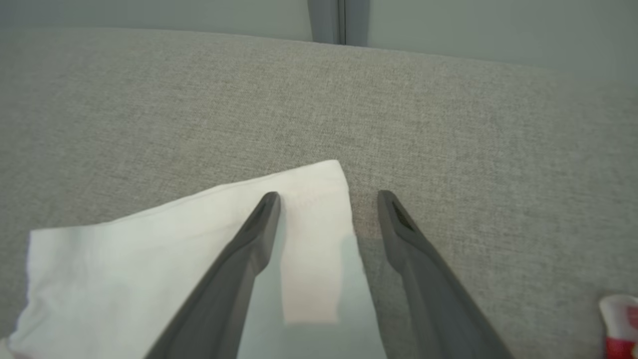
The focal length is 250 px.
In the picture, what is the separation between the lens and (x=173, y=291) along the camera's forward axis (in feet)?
0.283

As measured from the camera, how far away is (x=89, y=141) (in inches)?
4.70

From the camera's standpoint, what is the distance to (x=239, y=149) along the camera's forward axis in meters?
0.114

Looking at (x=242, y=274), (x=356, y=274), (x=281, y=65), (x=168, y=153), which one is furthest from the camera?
(x=281, y=65)

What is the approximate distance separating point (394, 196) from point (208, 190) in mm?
77

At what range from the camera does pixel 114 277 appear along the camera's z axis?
8.9cm

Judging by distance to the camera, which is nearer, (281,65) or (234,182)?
(234,182)

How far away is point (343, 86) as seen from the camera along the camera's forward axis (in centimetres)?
13.2

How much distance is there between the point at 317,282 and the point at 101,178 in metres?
0.108

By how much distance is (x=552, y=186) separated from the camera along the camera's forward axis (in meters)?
0.103

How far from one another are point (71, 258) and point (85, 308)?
0.071ft

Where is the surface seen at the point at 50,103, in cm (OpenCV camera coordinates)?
(-15.4, -4.3, 13.3)

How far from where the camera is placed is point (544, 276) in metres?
0.088

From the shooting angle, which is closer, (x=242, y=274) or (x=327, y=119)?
(x=242, y=274)

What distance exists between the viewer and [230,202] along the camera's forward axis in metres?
0.102

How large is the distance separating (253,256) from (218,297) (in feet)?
0.052

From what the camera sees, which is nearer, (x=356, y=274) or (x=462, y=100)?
(x=356, y=274)

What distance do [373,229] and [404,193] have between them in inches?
0.83

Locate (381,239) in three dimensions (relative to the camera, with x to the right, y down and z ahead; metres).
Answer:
(0.024, 0.024, 0.095)

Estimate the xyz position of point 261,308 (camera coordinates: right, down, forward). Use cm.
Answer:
(-2.0, 4.7, 8.7)

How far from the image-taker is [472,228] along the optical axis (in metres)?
0.096

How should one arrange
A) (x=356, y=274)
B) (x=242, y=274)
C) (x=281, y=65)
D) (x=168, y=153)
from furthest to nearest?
(x=281, y=65), (x=168, y=153), (x=356, y=274), (x=242, y=274)
